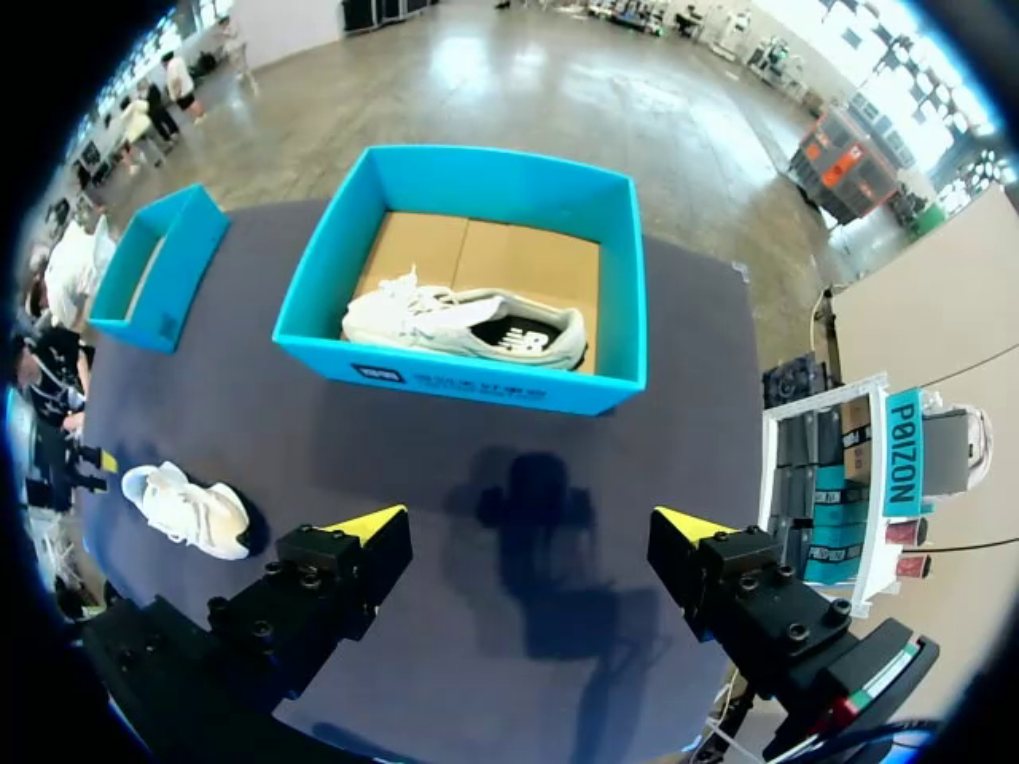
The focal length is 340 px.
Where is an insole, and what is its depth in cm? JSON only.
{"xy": [511, 333], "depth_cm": 39.0}
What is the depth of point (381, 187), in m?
0.402
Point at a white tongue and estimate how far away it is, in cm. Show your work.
Pixel: (468, 314)
Edges: (421, 324), (501, 307)
Size in pixels = √((501 - 421)² + (324 - 307)²) = 82 px
Real size ≈ 8.2 cm
Depth = focal length · real size / size in pixels = 340 · 8.2 / 82 = 34.0 cm
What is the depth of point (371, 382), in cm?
38.3
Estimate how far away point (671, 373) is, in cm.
46.6
